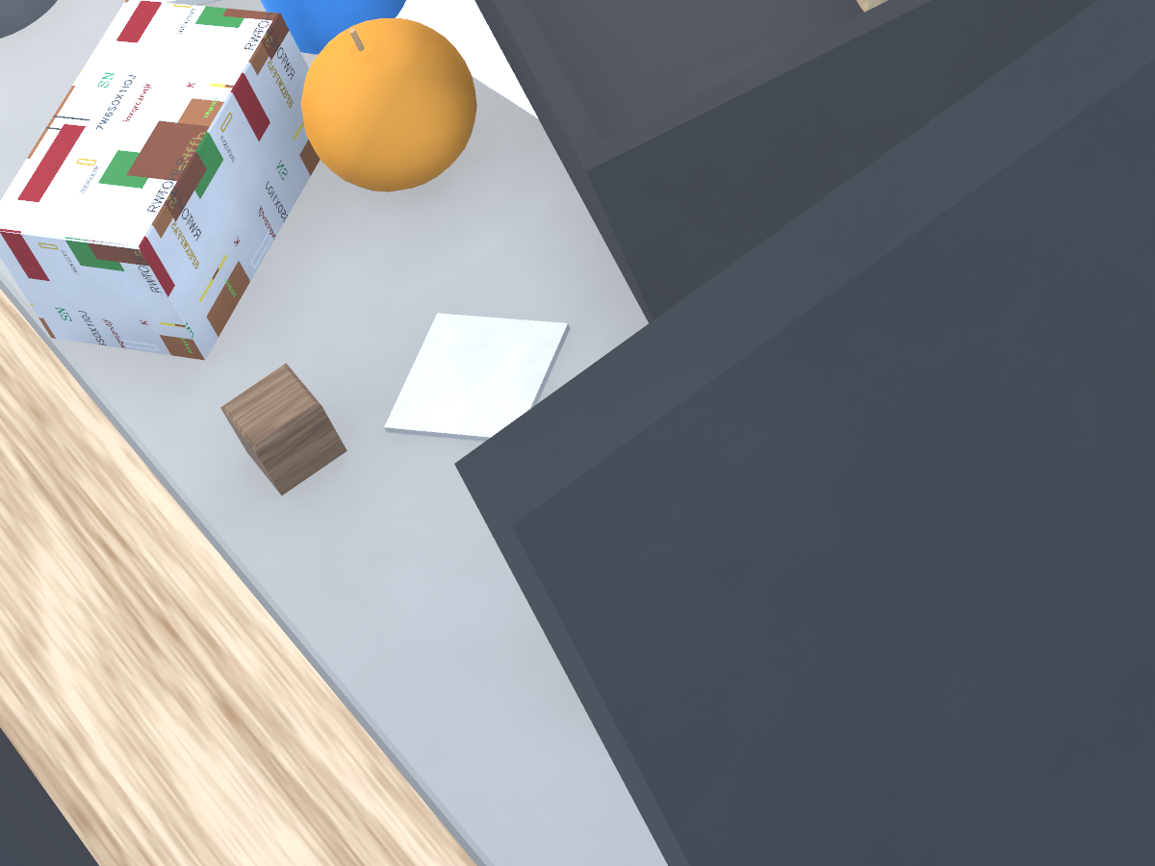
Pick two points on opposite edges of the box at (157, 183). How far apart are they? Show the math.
True size ≈ 15.0 cm
Endpoints: (68, 340), (257, 10)
Apparent size = √((257 - 68)² + (340 - 10)²) = 380 px
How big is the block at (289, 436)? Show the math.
True size ≈ 4.0 cm
Endpoints: (254, 384), (314, 472)
Apparent size = √((314 - 254)² + (472 - 384)²) = 107 px
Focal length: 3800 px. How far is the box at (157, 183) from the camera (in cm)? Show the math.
Distance from the camera = focal length × true size / apparent size = 3800 × 15.0 / 380 = 150.0 cm
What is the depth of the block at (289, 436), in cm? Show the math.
Distance from the camera = focal length × true size / apparent size = 3800 × 4.0 / 107 = 142.1 cm
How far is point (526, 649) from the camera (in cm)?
133.4
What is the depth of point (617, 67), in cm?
150.5
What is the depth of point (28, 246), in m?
1.460
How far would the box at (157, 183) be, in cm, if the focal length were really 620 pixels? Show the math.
Distance from the camera = focal length × true size / apparent size = 620 × 15.0 / 380 = 24.5 cm
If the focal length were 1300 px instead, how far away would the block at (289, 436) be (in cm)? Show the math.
Distance from the camera = focal length × true size / apparent size = 1300 × 4.0 / 107 = 48.6 cm
